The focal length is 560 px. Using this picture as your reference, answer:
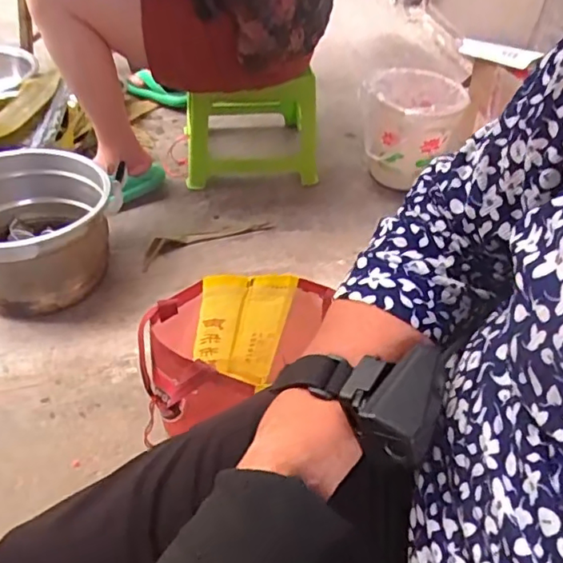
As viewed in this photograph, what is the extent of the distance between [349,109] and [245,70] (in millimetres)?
503

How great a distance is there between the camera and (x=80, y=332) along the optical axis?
3.366 feet

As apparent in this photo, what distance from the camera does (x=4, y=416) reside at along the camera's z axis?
88.6 cm

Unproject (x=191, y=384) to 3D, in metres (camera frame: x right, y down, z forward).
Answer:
(-0.099, 0.113, 0.619)

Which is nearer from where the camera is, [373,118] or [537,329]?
[537,329]

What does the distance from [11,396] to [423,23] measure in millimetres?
1813

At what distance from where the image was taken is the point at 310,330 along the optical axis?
2.573ft

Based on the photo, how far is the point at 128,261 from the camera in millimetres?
1183

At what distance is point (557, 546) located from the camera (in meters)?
0.241

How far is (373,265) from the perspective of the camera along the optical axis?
1.195ft

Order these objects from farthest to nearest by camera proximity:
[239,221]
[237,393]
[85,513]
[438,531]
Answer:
1. [239,221]
2. [237,393]
3. [85,513]
4. [438,531]

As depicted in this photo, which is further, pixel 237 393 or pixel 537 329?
pixel 237 393

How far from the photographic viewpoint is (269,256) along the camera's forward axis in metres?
1.201

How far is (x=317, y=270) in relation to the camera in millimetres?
1193

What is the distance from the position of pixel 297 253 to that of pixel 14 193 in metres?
0.589

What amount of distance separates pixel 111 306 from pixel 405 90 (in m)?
0.839

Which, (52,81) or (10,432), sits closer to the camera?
(10,432)

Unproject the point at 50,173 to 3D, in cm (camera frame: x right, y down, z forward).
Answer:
(-46.0, -21.6, 112.1)

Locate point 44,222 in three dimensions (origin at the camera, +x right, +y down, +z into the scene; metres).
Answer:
(-0.501, -0.124, 1.188)

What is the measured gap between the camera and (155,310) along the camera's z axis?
648mm

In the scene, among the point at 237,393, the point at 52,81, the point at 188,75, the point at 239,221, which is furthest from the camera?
the point at 52,81

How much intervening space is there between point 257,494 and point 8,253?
0.803 meters

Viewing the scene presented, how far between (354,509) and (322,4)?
3.397 ft
